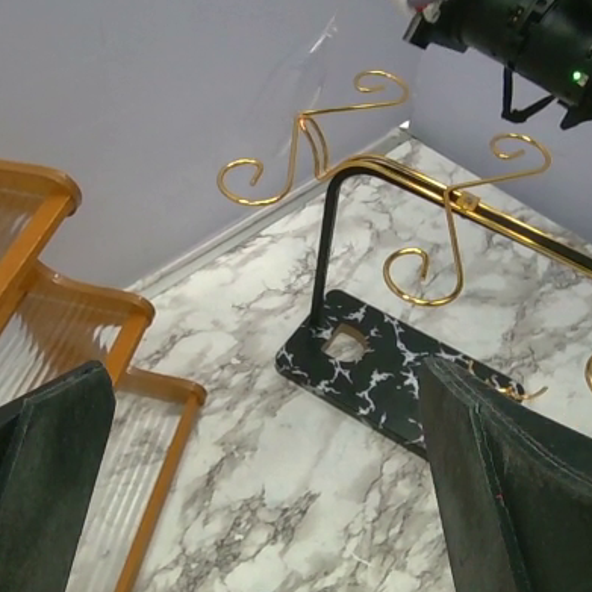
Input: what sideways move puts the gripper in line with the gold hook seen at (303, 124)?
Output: 19 mm to the right or so.
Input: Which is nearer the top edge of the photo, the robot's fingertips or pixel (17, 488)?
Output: The robot's fingertips are closer to the top edge than pixel (17, 488).
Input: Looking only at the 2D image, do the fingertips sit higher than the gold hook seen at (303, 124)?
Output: No.
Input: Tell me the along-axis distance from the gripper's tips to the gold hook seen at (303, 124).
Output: That'd be 365 mm.
